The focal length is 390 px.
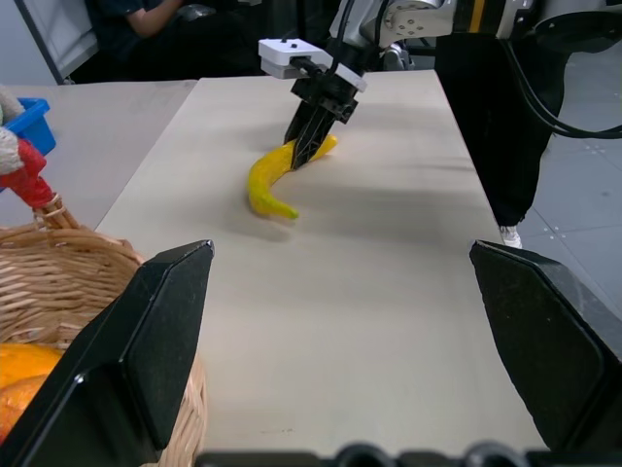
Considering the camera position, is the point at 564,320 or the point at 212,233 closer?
the point at 564,320

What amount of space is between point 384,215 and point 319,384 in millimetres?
177

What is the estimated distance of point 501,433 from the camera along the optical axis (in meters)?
0.222

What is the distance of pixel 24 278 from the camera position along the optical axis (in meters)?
0.240

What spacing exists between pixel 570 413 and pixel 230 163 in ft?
1.406

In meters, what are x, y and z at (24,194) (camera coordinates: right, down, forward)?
(-0.147, -0.021, 0.197)

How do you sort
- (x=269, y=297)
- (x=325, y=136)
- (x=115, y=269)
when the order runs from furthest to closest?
(x=325, y=136) > (x=269, y=297) > (x=115, y=269)

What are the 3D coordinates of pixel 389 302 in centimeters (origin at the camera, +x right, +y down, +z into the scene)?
(6.2, 5.3, 29.7)

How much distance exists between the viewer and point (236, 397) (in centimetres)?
25.2

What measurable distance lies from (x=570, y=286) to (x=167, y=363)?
0.250 feet

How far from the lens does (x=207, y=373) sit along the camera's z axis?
0.266m

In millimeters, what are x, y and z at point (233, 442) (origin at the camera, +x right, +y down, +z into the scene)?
(-46, 127, 232)

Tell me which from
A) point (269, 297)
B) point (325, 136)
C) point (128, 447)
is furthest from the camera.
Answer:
point (325, 136)

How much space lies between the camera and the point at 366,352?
0.880 feet

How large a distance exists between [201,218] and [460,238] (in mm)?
247

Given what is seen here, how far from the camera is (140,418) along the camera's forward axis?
6.5 centimetres

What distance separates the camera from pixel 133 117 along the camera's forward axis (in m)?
0.573

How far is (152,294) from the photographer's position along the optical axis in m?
0.069

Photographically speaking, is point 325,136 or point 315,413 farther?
point 325,136

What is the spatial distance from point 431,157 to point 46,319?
15.35 inches

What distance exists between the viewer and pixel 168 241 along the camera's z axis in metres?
0.367

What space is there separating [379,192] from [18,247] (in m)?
0.302

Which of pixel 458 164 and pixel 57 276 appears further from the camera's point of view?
pixel 458 164
